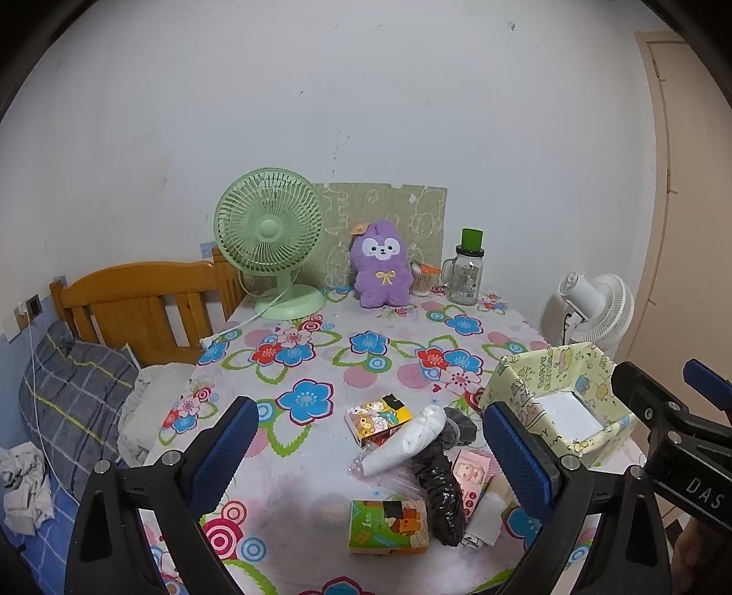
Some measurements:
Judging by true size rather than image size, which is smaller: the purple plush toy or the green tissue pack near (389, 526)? The green tissue pack
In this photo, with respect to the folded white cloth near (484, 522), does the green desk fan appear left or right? Left
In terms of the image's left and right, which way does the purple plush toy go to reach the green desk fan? Left
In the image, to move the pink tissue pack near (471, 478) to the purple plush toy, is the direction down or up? Up
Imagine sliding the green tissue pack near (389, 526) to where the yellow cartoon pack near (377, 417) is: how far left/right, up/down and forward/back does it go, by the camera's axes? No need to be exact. 0 inches to the left, then 3 inches up, then 5 inches forward
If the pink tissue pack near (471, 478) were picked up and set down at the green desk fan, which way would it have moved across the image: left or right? Left
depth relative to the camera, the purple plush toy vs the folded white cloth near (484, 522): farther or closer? Farther
